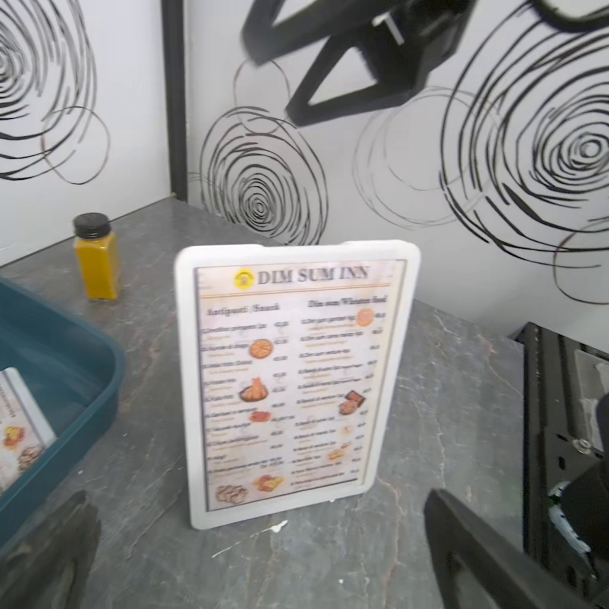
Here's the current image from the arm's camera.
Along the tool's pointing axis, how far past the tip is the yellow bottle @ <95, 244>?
35.3 centimetres
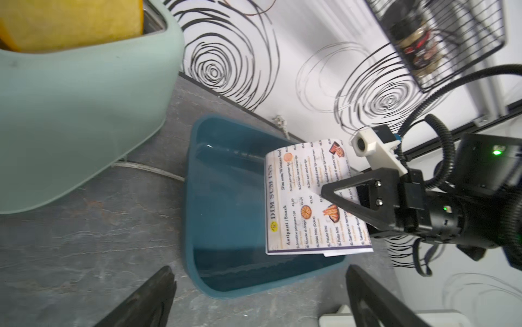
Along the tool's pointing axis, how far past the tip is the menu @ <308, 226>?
11.0 centimetres
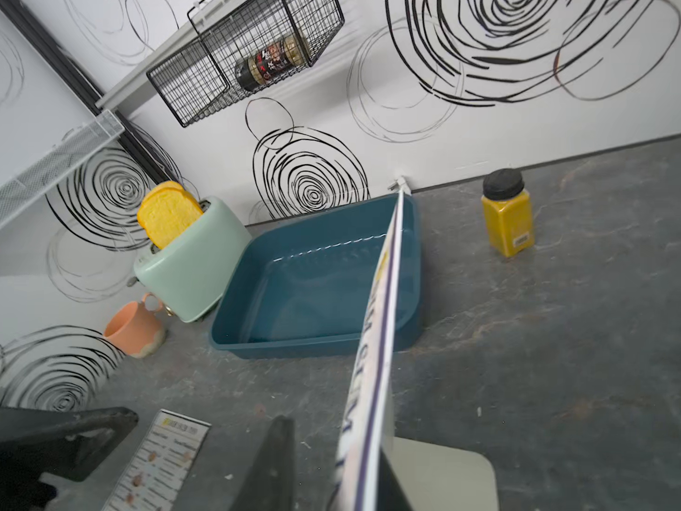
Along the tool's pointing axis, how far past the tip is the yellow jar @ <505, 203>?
30.2 centimetres
